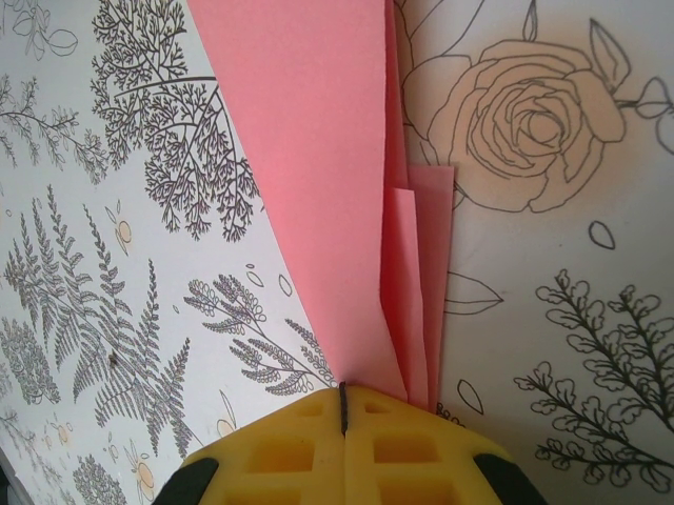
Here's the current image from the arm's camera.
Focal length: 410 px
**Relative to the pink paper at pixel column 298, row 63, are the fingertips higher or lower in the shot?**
lower

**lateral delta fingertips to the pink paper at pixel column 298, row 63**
0.9 cm left

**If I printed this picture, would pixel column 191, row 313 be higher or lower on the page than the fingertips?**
higher

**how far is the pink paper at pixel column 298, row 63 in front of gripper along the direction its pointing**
1.7 cm

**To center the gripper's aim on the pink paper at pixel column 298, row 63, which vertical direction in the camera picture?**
up

